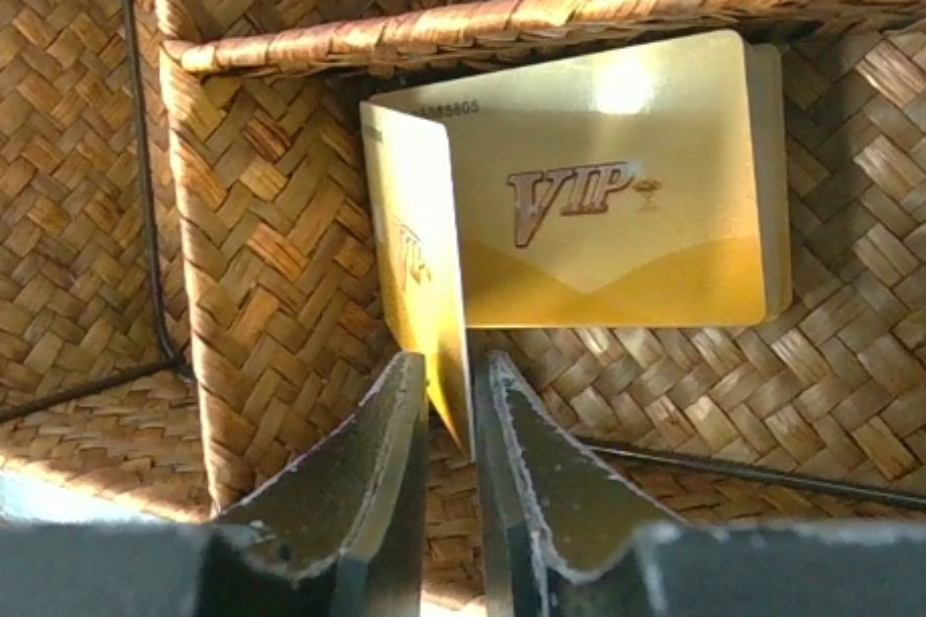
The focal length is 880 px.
- Determine which is closer to the fingertips between the gold card seen at 407,144 and the basket seen at 888,395.
- The closer one is the gold card.
